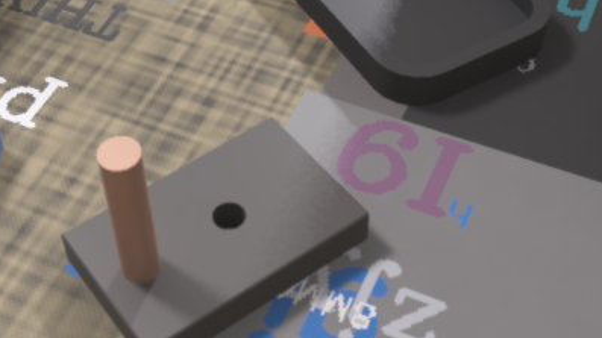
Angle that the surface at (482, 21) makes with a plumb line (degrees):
90°
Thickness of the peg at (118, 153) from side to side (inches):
0.4 in
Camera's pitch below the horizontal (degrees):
51°
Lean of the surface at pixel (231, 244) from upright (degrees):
90°
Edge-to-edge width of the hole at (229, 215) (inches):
0.4 in
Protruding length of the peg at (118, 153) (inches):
1.9 in
